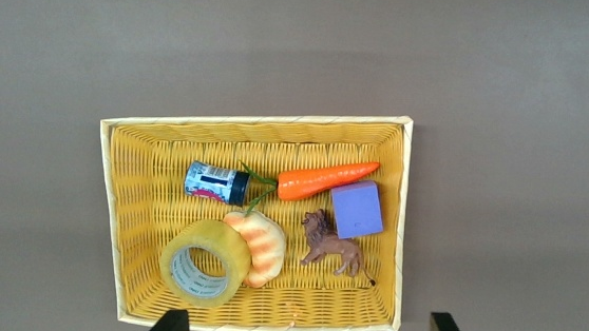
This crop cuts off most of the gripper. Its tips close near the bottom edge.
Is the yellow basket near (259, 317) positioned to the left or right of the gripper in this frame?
left

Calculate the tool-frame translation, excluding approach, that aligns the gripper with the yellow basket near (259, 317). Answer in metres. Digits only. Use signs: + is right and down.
-0.099, 0.187

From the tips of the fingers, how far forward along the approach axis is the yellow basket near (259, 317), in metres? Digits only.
0.385

